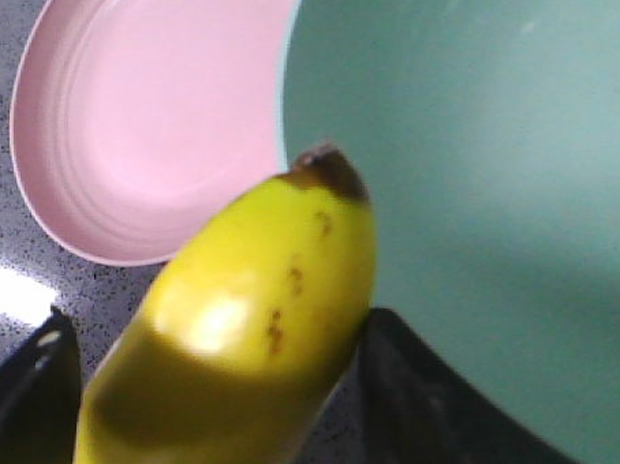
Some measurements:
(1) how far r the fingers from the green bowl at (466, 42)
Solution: 0.169 m.
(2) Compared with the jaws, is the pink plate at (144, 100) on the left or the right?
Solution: Left.
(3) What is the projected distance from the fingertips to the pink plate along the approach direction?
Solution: 0.248 m.
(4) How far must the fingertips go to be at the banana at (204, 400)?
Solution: 0.015 m.
